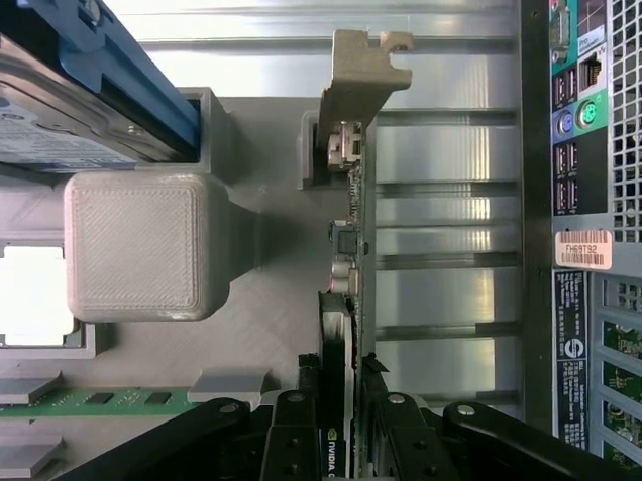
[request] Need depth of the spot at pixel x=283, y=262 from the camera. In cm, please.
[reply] 21.4 cm
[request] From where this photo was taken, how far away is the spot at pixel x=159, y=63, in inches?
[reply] 8.6 in
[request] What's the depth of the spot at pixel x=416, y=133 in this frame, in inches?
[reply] 8.7 in
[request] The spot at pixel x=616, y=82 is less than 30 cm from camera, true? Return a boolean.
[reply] true
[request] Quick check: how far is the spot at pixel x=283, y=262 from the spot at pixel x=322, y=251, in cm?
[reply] 2.2 cm
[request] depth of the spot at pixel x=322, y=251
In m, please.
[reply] 0.215 m
